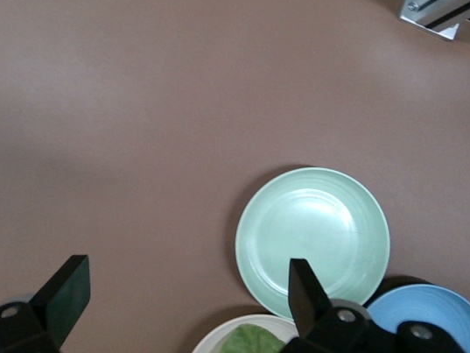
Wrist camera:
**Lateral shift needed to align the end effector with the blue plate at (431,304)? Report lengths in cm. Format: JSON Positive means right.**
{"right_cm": 29.6}

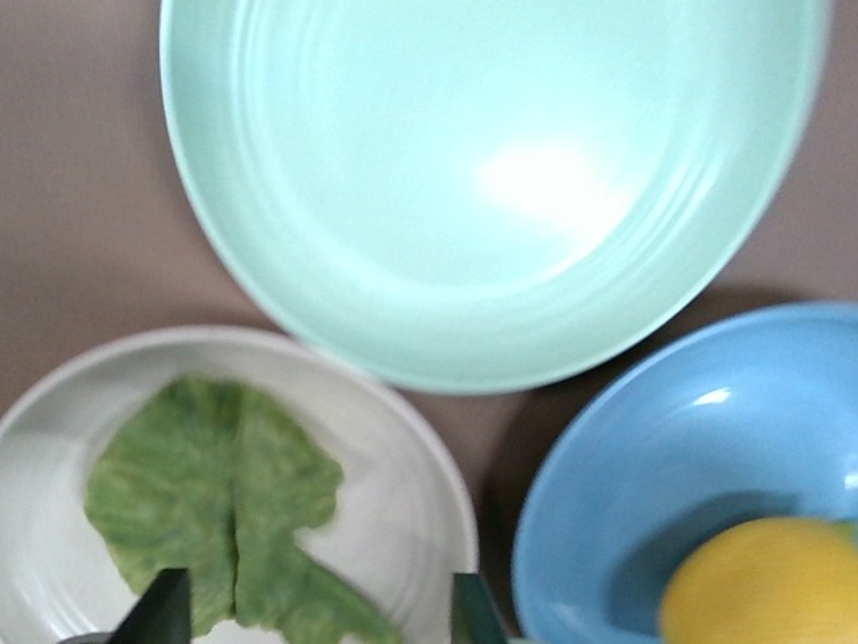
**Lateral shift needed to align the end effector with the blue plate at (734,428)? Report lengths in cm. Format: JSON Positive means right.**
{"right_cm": 16.1}

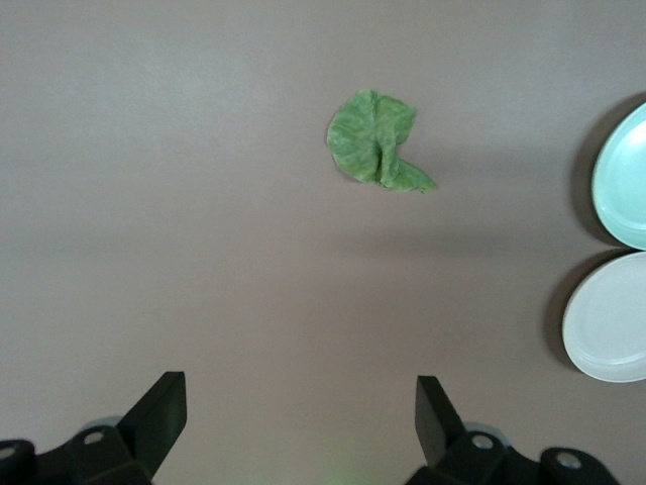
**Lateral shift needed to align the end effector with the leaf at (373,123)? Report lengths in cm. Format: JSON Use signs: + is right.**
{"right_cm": 6.7}

